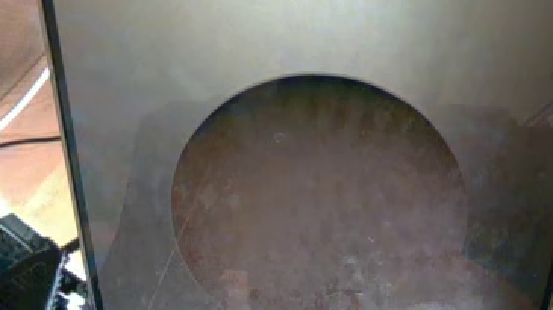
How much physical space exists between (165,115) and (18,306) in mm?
397

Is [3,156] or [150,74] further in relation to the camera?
[3,156]

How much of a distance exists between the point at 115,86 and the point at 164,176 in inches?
0.61

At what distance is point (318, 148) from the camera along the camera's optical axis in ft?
0.256

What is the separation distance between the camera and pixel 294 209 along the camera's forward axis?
82mm

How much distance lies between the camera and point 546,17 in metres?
0.068

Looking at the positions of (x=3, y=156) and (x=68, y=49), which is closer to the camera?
(x=68, y=49)

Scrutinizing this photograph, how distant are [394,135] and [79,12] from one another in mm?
50

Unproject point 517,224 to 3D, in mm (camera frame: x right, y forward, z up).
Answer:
(40, 78, -12)

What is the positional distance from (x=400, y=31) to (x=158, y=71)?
3.7cm

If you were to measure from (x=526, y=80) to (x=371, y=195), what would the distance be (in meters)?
0.029

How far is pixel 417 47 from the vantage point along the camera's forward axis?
7.2cm

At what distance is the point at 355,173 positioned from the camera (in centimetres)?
7.9

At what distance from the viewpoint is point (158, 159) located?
0.265 ft

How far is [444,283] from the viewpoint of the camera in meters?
0.083

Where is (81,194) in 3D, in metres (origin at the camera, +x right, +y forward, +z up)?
(-0.032, 0.084, -0.007)

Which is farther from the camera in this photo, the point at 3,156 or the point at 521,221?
the point at 3,156

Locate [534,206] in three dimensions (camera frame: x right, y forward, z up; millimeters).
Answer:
(42, 77, -8)

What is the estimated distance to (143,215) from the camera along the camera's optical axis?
8.4cm

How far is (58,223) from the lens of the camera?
3.245 feet
